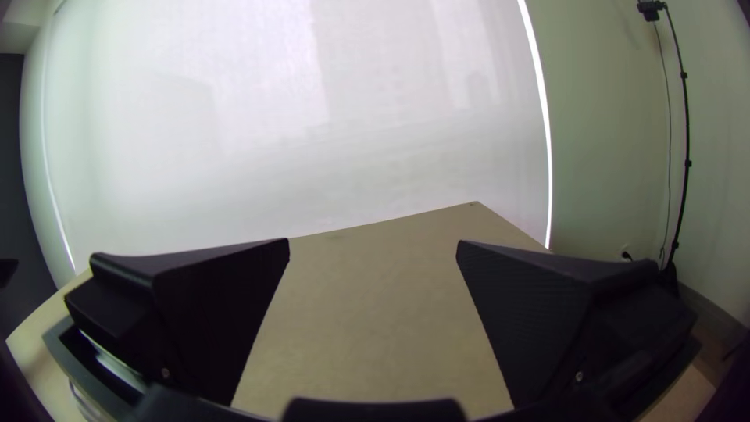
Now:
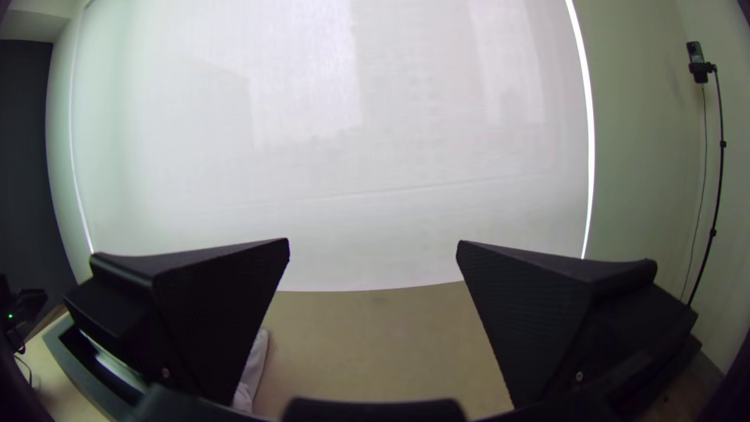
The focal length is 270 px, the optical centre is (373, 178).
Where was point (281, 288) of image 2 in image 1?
hidden
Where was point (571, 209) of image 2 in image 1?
[527, 139]
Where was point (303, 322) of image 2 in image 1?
hidden
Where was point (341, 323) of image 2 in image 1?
[296, 260]
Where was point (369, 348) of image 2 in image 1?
[324, 277]
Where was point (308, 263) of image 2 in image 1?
[265, 213]
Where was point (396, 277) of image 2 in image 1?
[353, 217]
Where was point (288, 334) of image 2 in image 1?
hidden
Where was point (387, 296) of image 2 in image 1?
[344, 234]
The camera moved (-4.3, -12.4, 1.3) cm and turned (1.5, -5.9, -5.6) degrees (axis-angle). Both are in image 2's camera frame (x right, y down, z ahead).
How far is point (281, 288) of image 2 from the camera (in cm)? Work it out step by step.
In image 1: hidden, so can't triangulate
Depth ~ 59.7 cm
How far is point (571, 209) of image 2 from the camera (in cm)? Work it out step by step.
In image 1: (527, 139)
Lens distortion: too large to triangulate
Depth ~ 55.2 cm
